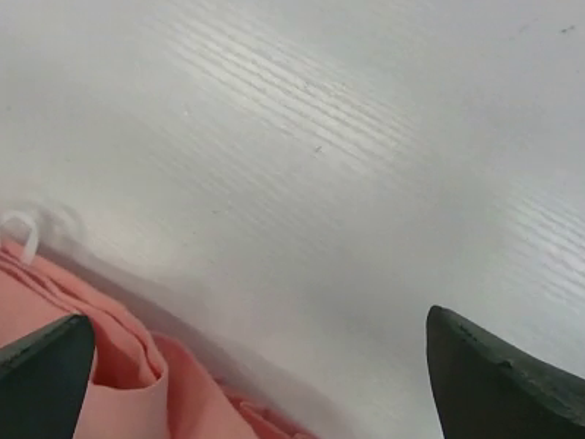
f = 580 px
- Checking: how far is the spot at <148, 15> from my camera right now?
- The camera is 12.4 inches from the spot at <148, 15>.
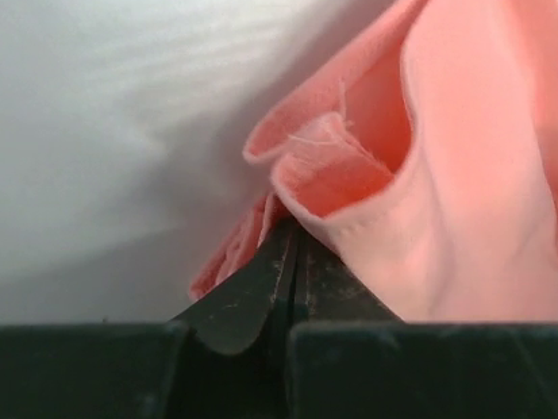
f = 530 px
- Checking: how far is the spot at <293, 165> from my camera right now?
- The camera is 5.3 inches from the spot at <293, 165>.
